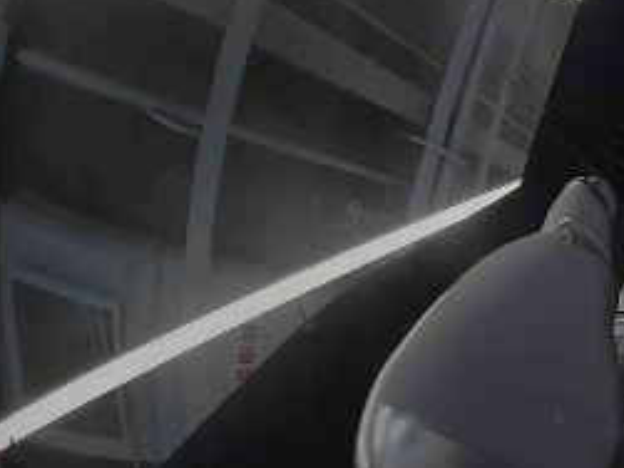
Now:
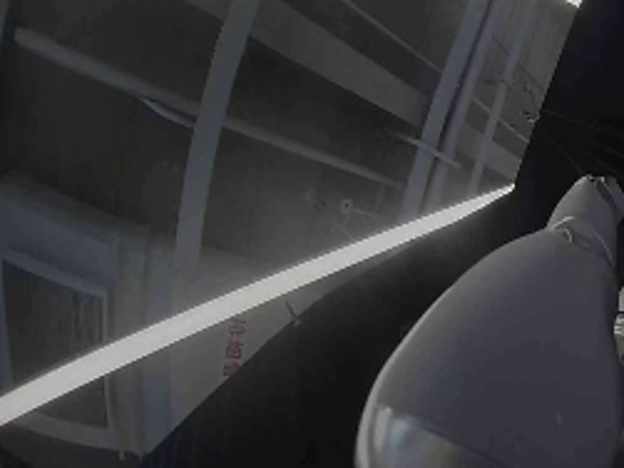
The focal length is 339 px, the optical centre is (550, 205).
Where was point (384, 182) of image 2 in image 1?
[391, 183]
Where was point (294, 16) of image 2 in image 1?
[296, 21]
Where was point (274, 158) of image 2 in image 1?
[281, 163]
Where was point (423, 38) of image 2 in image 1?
[426, 37]
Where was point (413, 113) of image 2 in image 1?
[418, 112]
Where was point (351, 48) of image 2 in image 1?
[355, 51]
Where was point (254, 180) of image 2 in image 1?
[261, 186]
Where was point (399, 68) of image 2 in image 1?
[402, 68]
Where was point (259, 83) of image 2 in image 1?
[264, 89]
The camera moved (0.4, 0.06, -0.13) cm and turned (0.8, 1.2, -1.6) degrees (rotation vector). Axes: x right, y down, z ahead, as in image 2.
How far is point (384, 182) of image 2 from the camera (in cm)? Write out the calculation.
Same point in image 1: (391, 183)
Lens distortion: too large to triangulate
Depth ≈ 234.3 cm
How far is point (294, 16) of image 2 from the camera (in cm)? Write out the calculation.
Same point in image 1: (296, 21)
Lens distortion: too large to triangulate
Depth ≈ 164.5 cm
